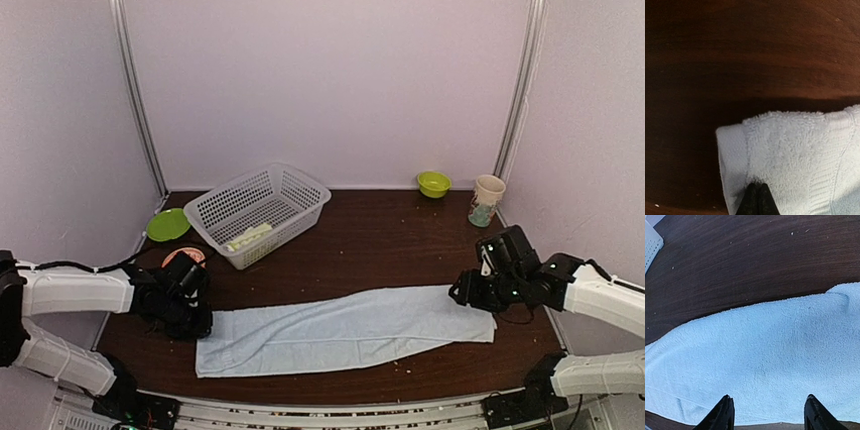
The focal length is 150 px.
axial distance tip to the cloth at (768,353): 87 mm.
